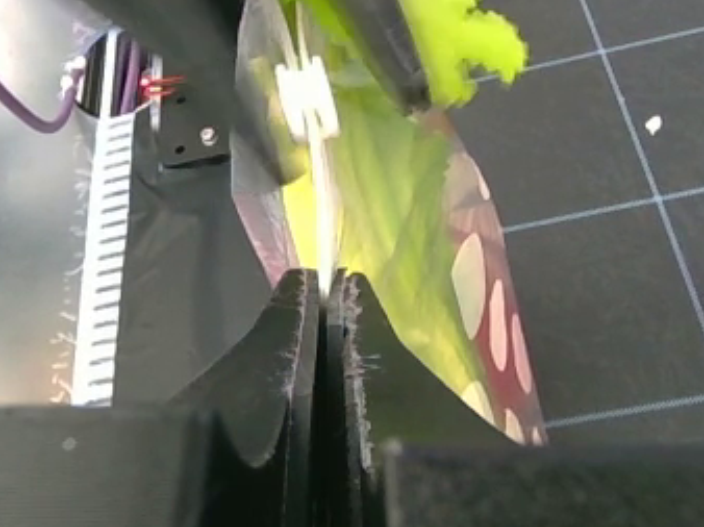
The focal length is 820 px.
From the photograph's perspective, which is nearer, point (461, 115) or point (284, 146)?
point (284, 146)

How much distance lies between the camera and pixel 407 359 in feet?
0.33

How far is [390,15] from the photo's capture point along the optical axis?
0.14 m

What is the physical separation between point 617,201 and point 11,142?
0.39m

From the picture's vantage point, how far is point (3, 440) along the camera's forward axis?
34mm

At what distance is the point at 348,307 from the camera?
4.67 inches

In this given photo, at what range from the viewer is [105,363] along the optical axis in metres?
0.44

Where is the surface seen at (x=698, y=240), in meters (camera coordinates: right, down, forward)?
(0.169, -0.011, 0.400)

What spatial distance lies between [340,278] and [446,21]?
56mm

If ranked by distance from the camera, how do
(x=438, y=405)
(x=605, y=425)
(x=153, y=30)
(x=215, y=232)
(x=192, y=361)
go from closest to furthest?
(x=438, y=405) → (x=153, y=30) → (x=605, y=425) → (x=192, y=361) → (x=215, y=232)

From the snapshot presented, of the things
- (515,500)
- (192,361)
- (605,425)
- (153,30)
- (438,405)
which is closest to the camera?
(515,500)

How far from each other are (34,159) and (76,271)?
0.10m

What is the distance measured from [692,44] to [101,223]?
14.14 inches

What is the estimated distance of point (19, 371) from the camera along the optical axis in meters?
0.45

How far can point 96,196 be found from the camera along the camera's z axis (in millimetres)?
498

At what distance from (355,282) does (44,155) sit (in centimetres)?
44.7

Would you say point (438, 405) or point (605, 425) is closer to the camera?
point (438, 405)

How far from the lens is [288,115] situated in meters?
0.15

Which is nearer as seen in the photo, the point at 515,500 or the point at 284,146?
the point at 515,500

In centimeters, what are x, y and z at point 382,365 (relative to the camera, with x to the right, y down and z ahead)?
(0.3, 1.2, 9.6)

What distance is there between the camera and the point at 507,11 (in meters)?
0.50

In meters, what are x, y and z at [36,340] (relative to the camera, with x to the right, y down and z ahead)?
(-0.177, 0.043, 0.459)

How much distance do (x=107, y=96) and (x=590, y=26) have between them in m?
0.31
